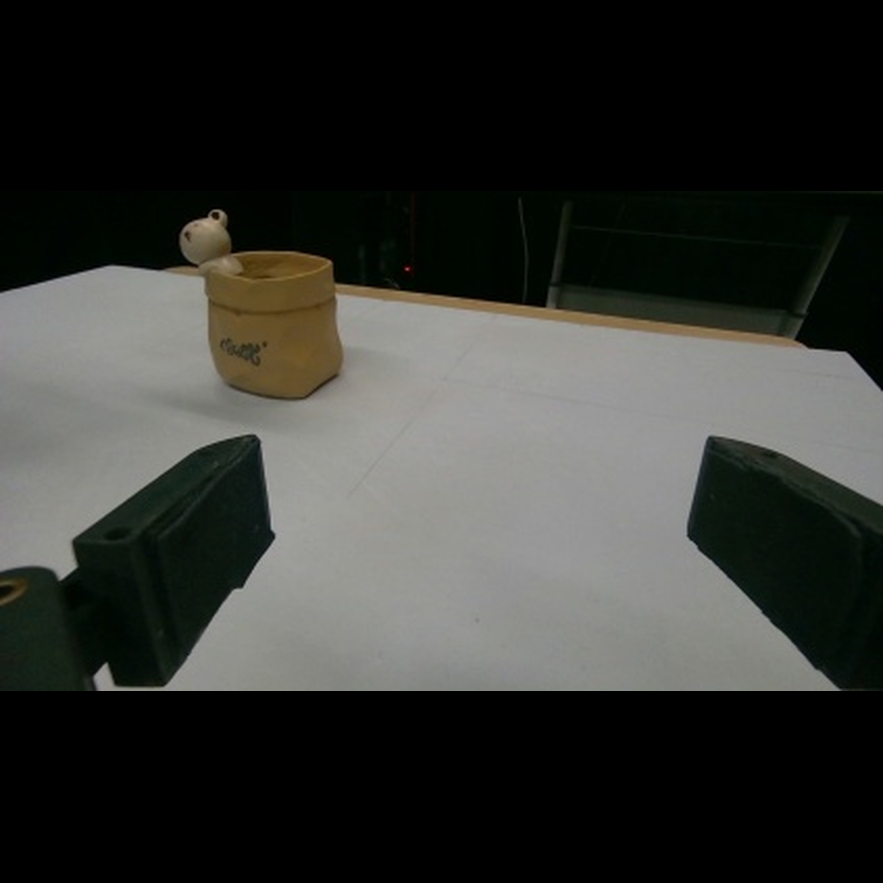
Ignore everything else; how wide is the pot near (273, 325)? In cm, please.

Something like 8.0 cm.

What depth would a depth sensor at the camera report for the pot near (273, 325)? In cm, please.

Its depth is about 26.3 cm.

